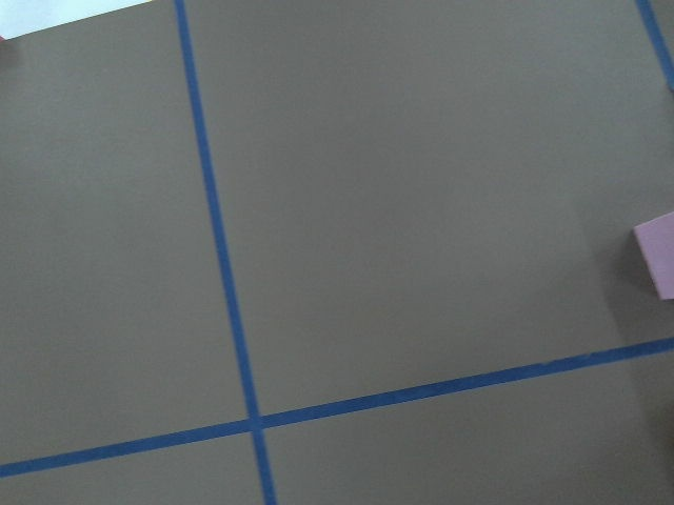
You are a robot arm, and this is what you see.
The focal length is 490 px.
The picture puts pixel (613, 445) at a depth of 36.7 centimeters.
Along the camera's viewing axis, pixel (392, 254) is 40.5 centimeters out.
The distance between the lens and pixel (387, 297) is 40.1 centimeters.
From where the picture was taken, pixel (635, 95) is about 40.3 centimeters away.
